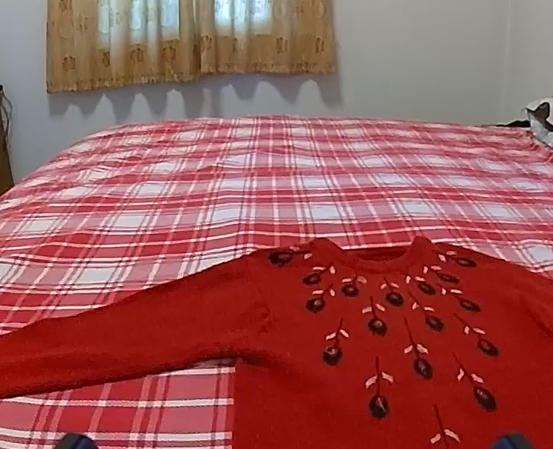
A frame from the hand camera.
Query: Could you work out the distance between the red-and-white plaid bed at column 123, row 211 and pixel column 13, row 135, in m? Roughly is fine. Digits only.
Result: 2.08
Query: What's the camera's distance to the red-and-white plaid bed at column 123, row 211, in m? Roughly is fine. Digits only.
Result: 0.78
Query: Not the pixel distance, the real one: how far is pixel column 160, row 188 from pixel column 119, row 52, in m? Roughly is fine. Digits only.
Result: 1.64
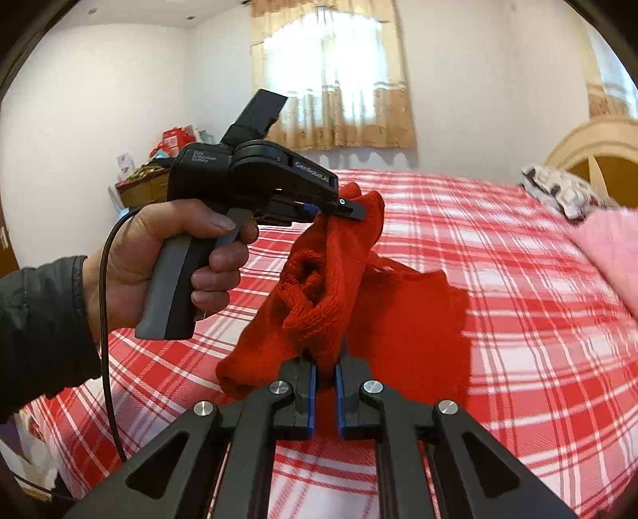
Query: Could you work out the distance between the cluttered wooden desk at column 144, row 184 and the red sweater at column 398, row 319, in m? Roughly is fine. Digits only.
Result: 2.05
Query: What's the camera's distance to pixel column 181, row 177, in m? Roughly is fine. Digits only.
Result: 0.13
Query: Not the pixel distance, the real one: how far is pixel column 480, row 242 from pixel column 419, row 221, in m? Roughly is fine. Digits only.
Result: 0.15
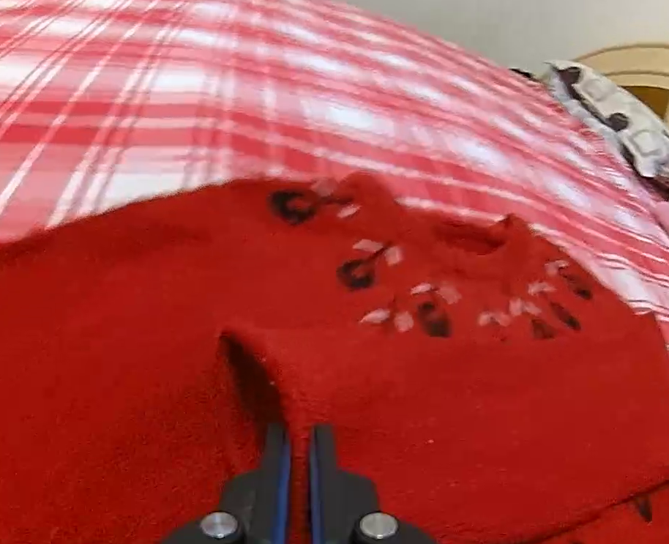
Query: Could you work out the distance between the red sweater at column 108, row 410 and the bed at column 92, row 66, in m? Roughly is fine. Digits only.
Result: 0.34
Query: What's the camera's distance to the bed at column 92, row 66, in m? Roughly is fine. Digits only.
Result: 0.34
Query: Not the pixel distance, the real one: how far is pixel column 360, row 408 from pixel column 212, row 468, in m? Roughly is fine. Digits only.
Result: 0.07
